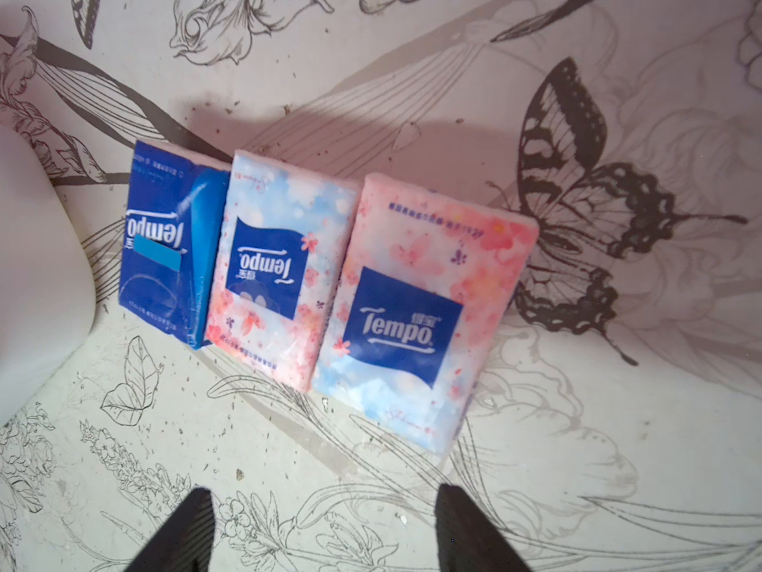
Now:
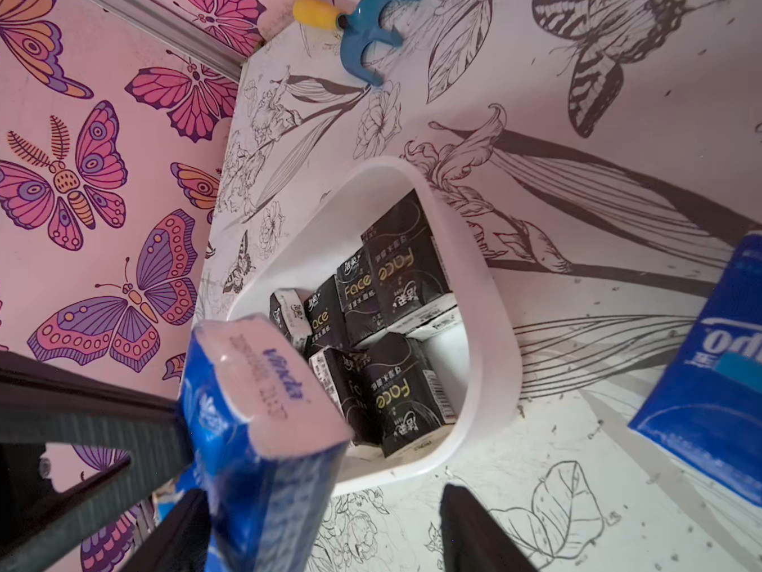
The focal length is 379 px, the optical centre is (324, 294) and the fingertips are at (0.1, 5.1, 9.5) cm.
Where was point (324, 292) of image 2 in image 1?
out of view
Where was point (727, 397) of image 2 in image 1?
[142, 267]
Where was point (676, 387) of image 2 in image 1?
[124, 267]
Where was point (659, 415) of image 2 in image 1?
[123, 290]
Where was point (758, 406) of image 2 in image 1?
[153, 269]
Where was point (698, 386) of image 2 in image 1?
[130, 263]
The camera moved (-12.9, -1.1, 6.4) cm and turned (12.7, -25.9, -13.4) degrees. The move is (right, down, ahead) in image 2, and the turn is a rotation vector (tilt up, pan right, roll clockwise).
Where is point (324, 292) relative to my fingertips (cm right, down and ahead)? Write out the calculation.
Same point in image 1: out of view, so can't triangulate
Estimated depth: about 30.6 cm
Right of the camera = (x - centre x) * depth / focal length = (324 - 324) * 30.6 / 379 = 0.0 cm
Down from the camera = (y - centre y) * depth / focal length = (292 - 294) * 30.6 / 379 = -0.2 cm
Offset = (right, down, depth) - fingertips = (0.0, -0.2, 30.6) - (0.1, 5.1, 9.5) = (-0.1, -5.3, 21.1) cm
Between the fingers? no
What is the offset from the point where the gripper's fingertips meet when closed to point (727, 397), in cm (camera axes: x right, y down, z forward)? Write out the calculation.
Same point in image 1: (142, 267)
Lens distortion: small
Corrected for the turn = (142, 267) rotated by (-12.7, 25.9, 13.4) degrees = (325, 332)
Disparity in x = 325 - 727 = -402 px
Pixels from centre = 325 - 324 = 1 px
Depth = (focal length * move right - pixels from centre * move ahead) / disparity = (379 * (-12.9) - 1 * 6.4) / (-402) = (-4889.1 - 6.4) / (-402) = -4895.5 / (-402) = 12.2 cm
Right of the camera: about 13.0 cm
Down from the camera: about 3.1 cm
Offset = (right, down, depth) - fingertips = (13.0, 3.1, 12.2) - (0.1, 5.1, 9.5) = (12.9, -2.0, 2.7) cm
Between the fingers? no
